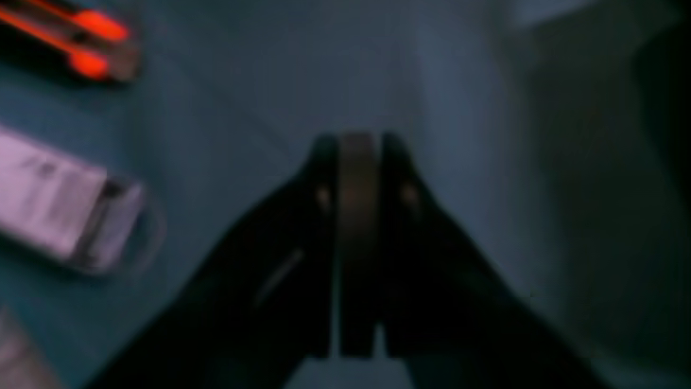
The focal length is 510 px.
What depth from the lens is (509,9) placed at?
239mm

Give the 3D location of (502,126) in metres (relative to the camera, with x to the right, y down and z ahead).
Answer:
(0.071, -0.030, 0.232)

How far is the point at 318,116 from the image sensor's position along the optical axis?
0.249 metres

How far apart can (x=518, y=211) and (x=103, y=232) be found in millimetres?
192

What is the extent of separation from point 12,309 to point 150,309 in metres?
0.077

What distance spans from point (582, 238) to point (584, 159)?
3.5cm

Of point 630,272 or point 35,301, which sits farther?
point 35,301

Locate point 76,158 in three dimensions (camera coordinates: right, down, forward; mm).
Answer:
(-139, -18, 269)

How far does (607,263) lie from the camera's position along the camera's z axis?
215mm

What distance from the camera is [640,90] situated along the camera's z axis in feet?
0.736

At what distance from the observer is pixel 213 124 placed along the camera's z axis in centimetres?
25.9

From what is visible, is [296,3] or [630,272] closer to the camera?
[630,272]

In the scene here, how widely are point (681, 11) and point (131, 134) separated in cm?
26.5

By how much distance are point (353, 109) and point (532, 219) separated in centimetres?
9.6

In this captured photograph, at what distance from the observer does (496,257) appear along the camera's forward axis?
22.3cm

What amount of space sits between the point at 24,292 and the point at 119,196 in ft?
0.261

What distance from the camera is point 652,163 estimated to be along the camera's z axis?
218 mm

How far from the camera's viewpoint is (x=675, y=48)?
0.225 m

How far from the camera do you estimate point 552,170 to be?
226mm

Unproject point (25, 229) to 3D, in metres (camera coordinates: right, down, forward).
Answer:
(-0.154, 0.017, 0.251)
